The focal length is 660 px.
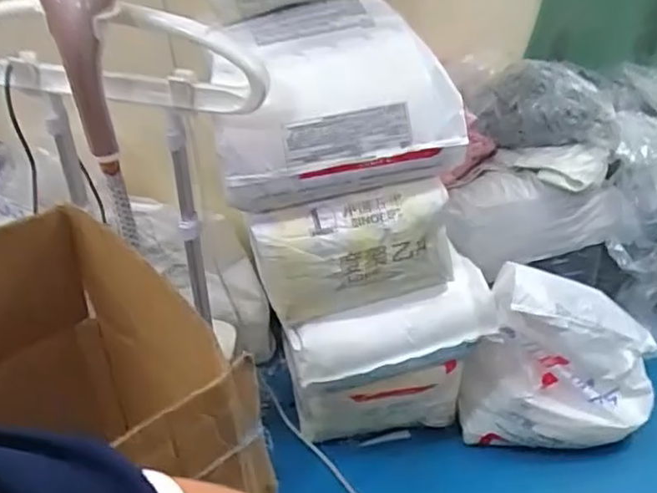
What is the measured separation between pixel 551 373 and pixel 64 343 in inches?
34.17

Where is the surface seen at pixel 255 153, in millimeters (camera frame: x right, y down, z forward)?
(-101, -128, 918)

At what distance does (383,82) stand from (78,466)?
811 mm

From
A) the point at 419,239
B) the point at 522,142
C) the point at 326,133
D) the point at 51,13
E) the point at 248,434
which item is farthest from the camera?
the point at 522,142

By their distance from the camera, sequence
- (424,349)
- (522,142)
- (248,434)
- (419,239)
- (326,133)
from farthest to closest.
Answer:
(522,142) → (424,349) → (419,239) → (326,133) → (248,434)

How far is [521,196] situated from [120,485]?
1111mm

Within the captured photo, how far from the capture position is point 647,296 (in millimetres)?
1497

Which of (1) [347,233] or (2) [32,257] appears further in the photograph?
(1) [347,233]

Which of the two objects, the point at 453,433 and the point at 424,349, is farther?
the point at 453,433

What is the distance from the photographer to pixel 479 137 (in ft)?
4.205

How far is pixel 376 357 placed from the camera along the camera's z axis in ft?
3.649

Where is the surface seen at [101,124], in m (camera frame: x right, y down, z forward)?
(-0.284, -0.153, 0.843)

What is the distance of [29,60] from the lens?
0.843 meters

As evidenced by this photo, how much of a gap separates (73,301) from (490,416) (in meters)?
0.794

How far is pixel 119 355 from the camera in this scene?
3.009 feet

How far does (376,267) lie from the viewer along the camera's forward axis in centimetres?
104.8

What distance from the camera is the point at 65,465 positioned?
286 millimetres

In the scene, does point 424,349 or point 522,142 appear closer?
point 424,349

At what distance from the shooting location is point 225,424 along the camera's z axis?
600 millimetres

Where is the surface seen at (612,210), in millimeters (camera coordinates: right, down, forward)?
(583, -75, 1335)

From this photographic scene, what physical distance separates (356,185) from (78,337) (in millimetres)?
445

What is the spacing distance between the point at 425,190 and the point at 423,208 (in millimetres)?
31

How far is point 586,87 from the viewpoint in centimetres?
126.9
